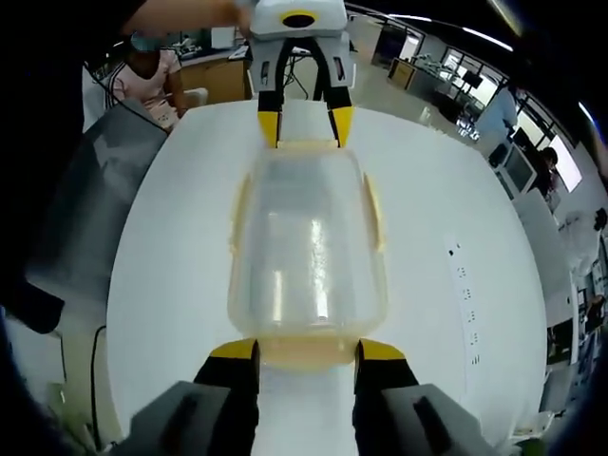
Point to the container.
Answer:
[309,247]

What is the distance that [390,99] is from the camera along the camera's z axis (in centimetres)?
229.9

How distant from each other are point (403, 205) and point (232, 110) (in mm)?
475

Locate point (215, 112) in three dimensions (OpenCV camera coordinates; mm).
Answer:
(-242, -349, 412)

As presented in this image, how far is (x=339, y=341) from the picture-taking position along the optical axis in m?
0.105

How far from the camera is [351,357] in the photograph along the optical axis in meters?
0.101

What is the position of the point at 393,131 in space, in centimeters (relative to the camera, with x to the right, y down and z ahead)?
(24.8, -31.5, 46.4)

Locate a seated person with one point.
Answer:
[142, 81]

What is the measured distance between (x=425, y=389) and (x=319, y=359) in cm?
6.8

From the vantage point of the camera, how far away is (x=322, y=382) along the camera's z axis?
0.637 feet

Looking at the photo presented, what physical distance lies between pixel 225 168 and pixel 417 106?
3.636 m

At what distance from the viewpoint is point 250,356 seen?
3.29 inches

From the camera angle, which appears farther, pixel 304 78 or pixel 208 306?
pixel 304 78

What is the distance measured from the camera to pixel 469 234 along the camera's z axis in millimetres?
333

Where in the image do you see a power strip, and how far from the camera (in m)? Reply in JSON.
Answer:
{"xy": [463, 304], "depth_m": 0.257}

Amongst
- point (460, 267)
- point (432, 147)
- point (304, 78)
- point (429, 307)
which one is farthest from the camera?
point (304, 78)

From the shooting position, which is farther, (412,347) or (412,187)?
(412,187)

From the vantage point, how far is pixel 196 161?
321 mm

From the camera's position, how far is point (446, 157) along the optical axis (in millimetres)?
468

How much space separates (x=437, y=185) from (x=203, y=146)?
0.525 m
